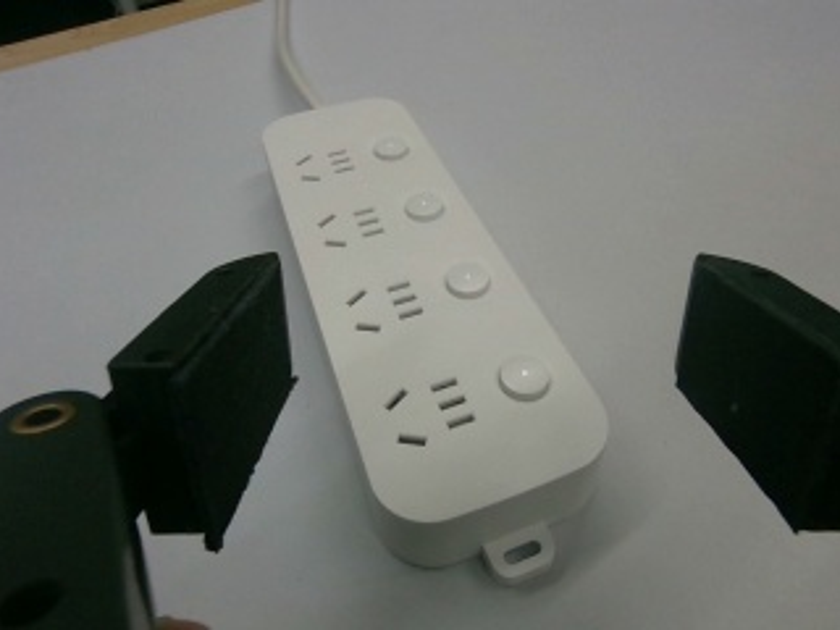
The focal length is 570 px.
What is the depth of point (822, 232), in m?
0.251
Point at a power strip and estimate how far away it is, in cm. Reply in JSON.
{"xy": [479, 421], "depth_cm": 15.7}
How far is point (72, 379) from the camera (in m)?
0.206
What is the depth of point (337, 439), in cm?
19.0
